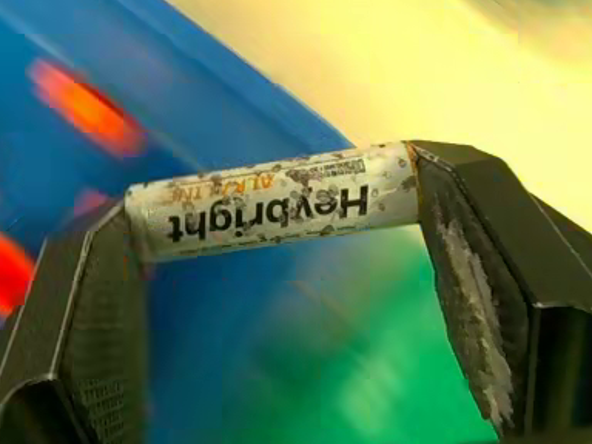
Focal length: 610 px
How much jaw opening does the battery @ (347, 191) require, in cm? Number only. 1.3
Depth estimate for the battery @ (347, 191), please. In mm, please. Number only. 96
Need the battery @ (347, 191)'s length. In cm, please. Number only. 4.5
